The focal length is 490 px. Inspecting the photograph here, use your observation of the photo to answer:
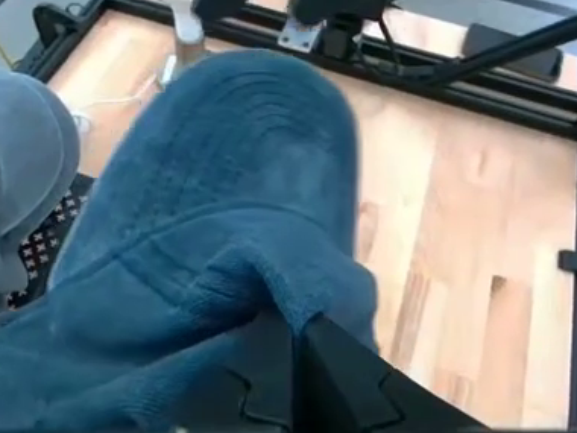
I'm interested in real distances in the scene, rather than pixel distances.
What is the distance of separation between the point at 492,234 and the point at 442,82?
9.37 inches

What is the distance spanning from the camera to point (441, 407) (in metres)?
0.064

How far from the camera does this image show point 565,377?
1.750 feet

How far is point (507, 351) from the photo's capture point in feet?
1.776

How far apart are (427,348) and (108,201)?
466mm

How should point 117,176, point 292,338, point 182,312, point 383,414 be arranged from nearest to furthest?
point 383,414
point 292,338
point 182,312
point 117,176

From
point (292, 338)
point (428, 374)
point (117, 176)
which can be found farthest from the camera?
point (428, 374)

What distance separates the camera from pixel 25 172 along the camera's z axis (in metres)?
0.366

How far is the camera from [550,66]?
0.788 meters

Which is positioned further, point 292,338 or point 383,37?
point 383,37

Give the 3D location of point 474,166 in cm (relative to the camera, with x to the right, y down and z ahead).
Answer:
(24.4, -6.6, 67.9)

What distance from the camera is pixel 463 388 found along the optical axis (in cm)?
51.5

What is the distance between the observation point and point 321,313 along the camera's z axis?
0.100 meters

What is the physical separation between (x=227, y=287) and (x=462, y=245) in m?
0.544

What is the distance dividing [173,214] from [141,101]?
1.946 feet

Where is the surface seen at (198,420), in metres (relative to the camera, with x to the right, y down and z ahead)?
(-0.011, 0.025, 0.058)

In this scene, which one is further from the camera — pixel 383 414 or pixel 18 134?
pixel 18 134

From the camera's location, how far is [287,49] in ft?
2.437

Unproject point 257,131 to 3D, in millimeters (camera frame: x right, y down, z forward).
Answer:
(-10, -26, 150)

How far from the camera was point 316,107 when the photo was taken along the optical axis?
0.165m

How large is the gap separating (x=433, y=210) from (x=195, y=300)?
55.7cm

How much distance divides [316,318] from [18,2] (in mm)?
2500

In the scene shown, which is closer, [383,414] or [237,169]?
[383,414]
